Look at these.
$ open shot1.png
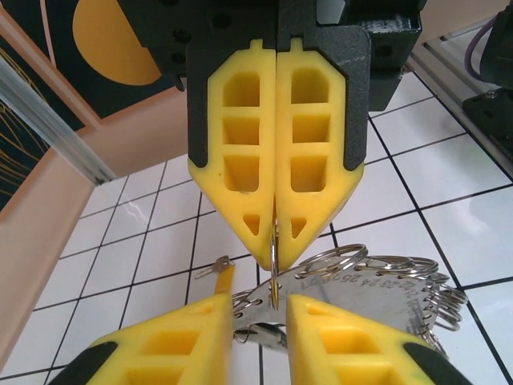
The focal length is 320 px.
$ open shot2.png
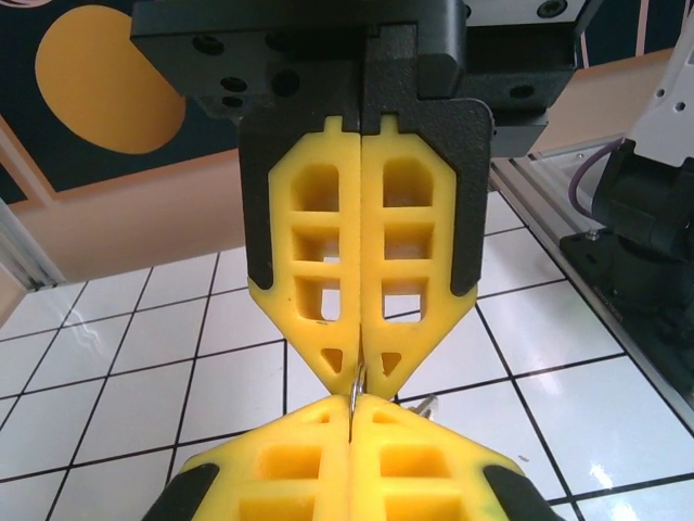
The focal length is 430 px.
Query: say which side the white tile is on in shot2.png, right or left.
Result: right
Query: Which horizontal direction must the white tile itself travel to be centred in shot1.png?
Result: left
